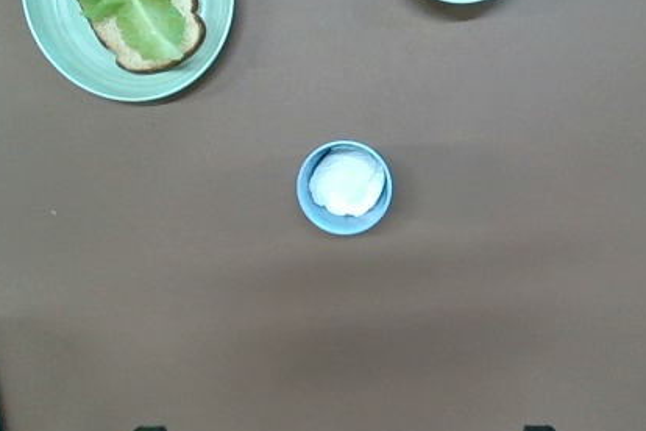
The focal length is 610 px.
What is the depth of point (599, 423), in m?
0.642
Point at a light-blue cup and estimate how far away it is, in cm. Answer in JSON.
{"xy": [334, 224], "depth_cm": 55.6}
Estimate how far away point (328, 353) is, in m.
0.636
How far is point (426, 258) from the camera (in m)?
0.618
